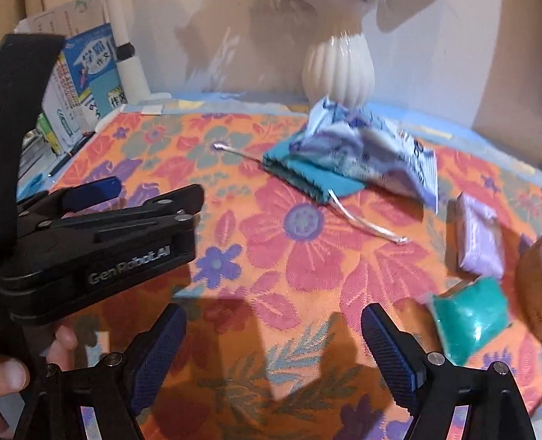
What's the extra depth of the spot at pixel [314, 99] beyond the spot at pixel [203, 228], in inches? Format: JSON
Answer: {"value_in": 4.1}
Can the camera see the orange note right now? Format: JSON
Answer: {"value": false}
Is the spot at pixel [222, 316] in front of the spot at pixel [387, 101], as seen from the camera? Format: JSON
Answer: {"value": true}
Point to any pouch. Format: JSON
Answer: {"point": [310, 178]}
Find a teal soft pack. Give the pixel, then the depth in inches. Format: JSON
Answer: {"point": [470, 317], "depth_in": 3.9}
